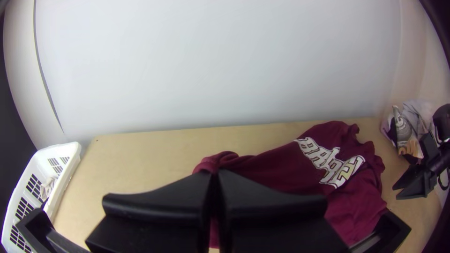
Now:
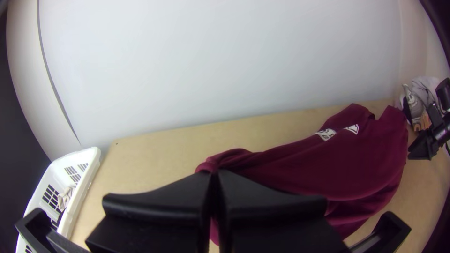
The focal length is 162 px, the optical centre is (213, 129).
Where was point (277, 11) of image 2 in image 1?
[271, 22]
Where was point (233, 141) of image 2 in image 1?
[211, 149]
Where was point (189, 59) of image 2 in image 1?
[175, 62]
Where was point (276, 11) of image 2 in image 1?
[270, 21]
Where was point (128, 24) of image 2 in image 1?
[120, 21]
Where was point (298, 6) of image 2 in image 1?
[293, 18]
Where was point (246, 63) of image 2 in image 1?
[232, 70]
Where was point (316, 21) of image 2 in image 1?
[309, 35]
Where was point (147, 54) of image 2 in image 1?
[135, 52]
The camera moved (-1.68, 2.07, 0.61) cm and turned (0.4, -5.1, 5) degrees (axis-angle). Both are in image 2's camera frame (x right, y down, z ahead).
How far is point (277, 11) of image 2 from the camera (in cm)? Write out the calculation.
Match in image 1: (271, 22)
Lens distortion: too large to triangulate
Depth ≈ 35.5 cm
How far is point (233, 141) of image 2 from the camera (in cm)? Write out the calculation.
Match in image 1: (211, 149)
Lens distortion: small
Corrected for the turn = (211, 149) rotated by (-0.4, 5.1, -5) degrees = (227, 150)
Parallax in y = 150 − 141 = 9 px, too small to triangulate
Depth ≈ 35.8 cm
